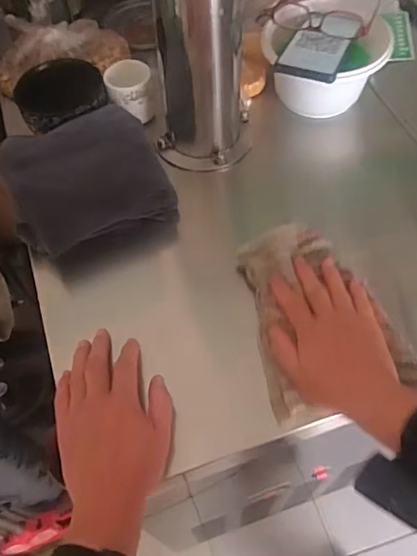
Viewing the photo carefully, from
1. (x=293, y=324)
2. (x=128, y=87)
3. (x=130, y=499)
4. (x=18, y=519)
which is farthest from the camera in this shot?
(x=18, y=519)

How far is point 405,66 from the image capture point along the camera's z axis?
4.705 feet

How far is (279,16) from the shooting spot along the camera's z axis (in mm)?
672

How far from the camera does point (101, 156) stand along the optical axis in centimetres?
62.4

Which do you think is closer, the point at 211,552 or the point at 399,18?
the point at 399,18

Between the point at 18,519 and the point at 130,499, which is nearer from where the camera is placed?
the point at 130,499

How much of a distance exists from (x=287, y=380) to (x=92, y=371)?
0.196 m

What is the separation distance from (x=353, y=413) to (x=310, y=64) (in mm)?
409

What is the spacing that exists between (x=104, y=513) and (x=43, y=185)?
0.362m

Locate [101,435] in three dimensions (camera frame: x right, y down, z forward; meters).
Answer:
(-0.096, 0.140, 0.448)

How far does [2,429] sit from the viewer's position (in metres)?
1.071

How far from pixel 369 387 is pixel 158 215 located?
1.044ft

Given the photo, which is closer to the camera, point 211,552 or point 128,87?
point 128,87

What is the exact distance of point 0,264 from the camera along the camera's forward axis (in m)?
0.807

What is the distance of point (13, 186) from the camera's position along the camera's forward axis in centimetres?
57.3

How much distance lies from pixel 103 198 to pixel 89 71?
0.202m

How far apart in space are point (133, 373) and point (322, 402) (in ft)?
0.606

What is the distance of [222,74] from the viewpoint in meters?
0.594

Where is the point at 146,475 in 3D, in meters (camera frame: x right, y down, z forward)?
(-0.054, 0.168, 0.431)

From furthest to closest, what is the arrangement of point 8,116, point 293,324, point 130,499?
point 8,116, point 293,324, point 130,499

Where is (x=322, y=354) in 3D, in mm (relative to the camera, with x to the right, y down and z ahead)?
(109, 74, 489)

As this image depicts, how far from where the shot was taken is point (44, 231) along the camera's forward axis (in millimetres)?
554

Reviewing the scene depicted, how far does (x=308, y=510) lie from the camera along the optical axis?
128.5cm
